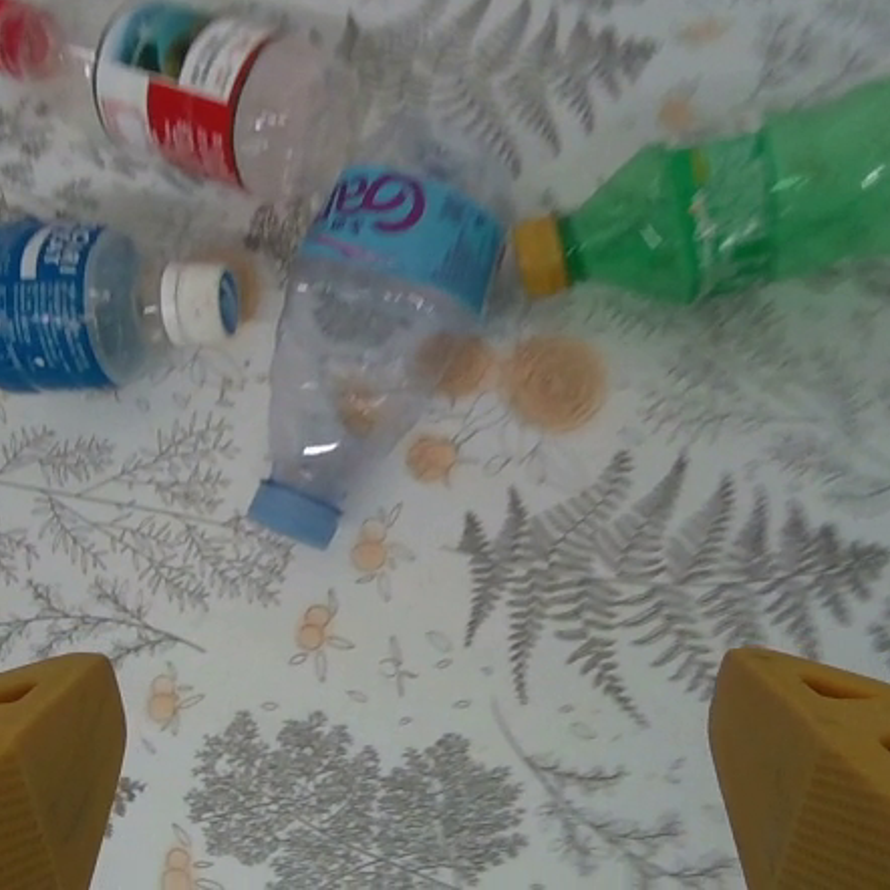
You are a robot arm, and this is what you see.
In the image, the sideways direction away from the red-capped bottle at (200,85) for the gripper is right.
Horizontal move in the image needed to bring the white-capped bottle at (29,307) to the red-capped bottle at (200,85): right.
Looking at the image, the red-capped bottle at (200,85) is positioned relative to the white-capped bottle at (29,307) in this vertical direction: up.
